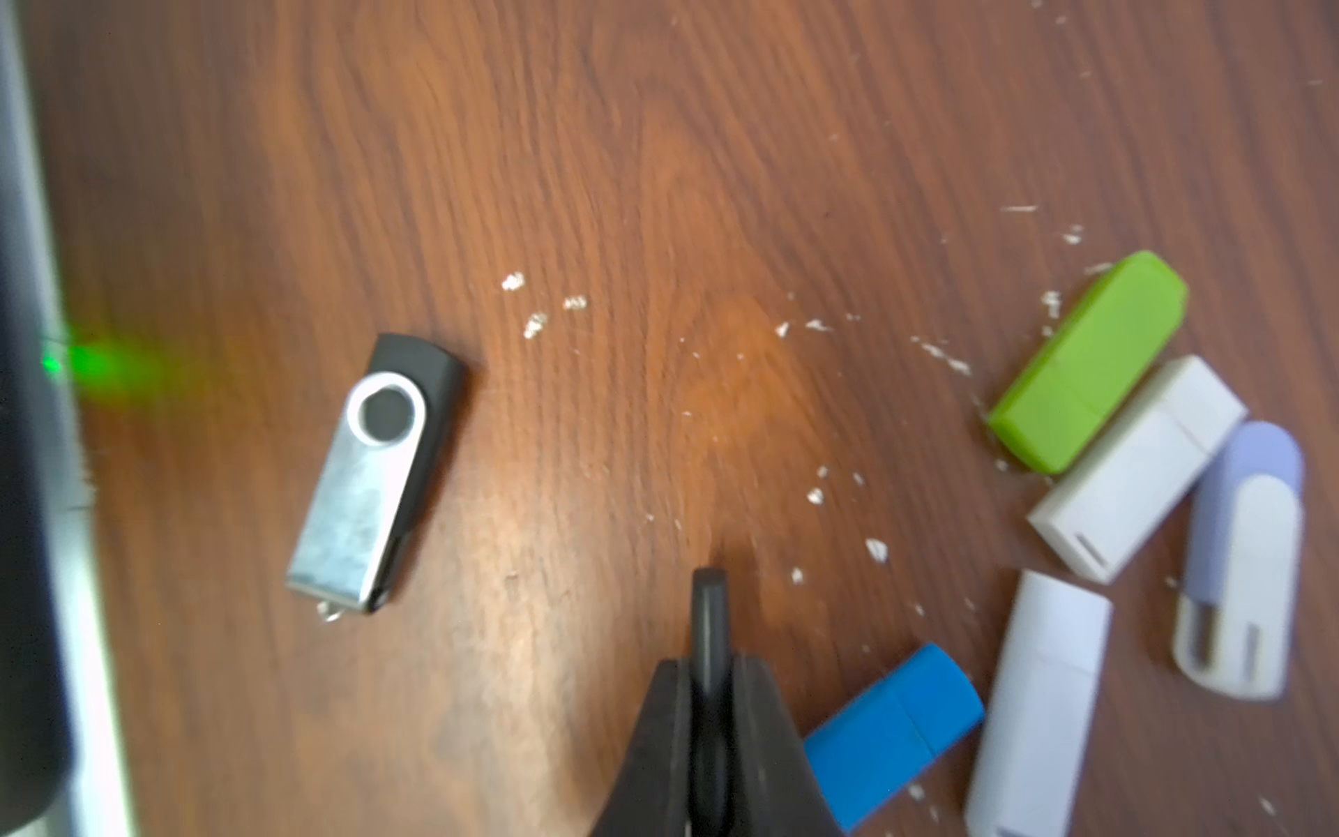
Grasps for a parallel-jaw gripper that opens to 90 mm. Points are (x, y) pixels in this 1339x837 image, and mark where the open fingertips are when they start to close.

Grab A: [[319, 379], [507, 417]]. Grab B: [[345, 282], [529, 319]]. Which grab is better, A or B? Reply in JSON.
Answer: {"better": "A", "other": "misses"}

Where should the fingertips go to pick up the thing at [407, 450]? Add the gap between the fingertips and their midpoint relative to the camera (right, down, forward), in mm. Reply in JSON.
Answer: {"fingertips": [[301, 436], [478, 500]], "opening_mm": 42, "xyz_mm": [-68, 10, 104]}

